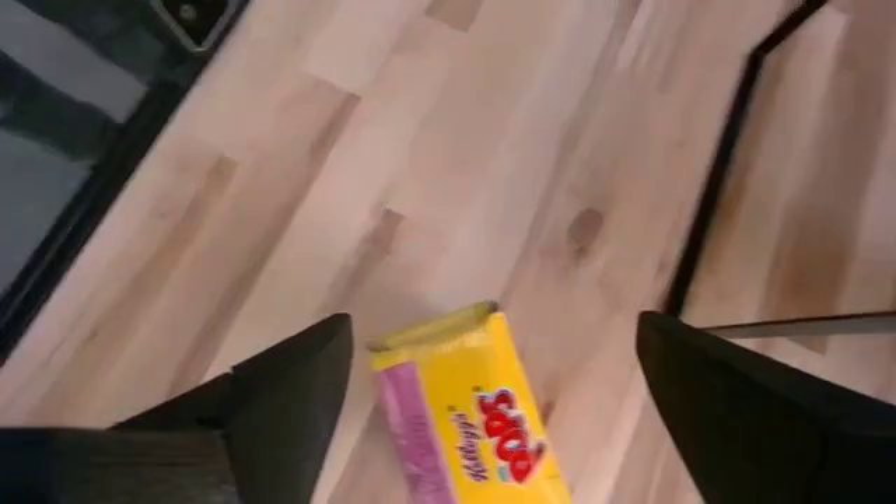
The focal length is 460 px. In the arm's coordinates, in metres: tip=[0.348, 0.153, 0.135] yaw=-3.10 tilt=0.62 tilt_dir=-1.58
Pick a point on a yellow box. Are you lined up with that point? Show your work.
Yellow box: pixel (458, 403)
Spot straight below the gripper: (491, 335)
Offset right in the picture ≈ -0.010 m
Offset up in the picture ≈ -0.018 m
Picture right, in the arm's axes = (cos(yaw), sin(yaw)) = (cos(-3.10), sin(-3.10)) = (-0.999, -0.042)
Picture up, in the arm's axes = (-sin(yaw), cos(yaw)) = (0.042, -0.999)
Move = offset right × picture right + offset up × picture up = -0.010 × (-0.999, -0.042) + (-0.018) × (0.042, -0.999) = (0.009, 0.018) m
Goal = tip + move = (0.348, 0.153) + (0.009, 0.018) = (0.357, 0.171) m
Distance to move = √(0.009² + 0.018²) = 0.02012 m
Lined up (within 0.02 m)? 0.02012 ≥ 0.02, so no
